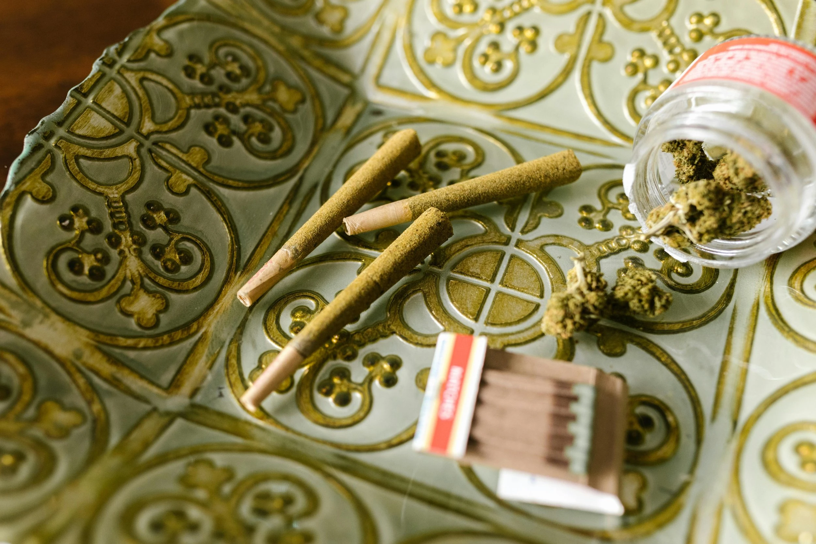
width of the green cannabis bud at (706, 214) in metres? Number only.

0.020

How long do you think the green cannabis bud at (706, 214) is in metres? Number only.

0.040

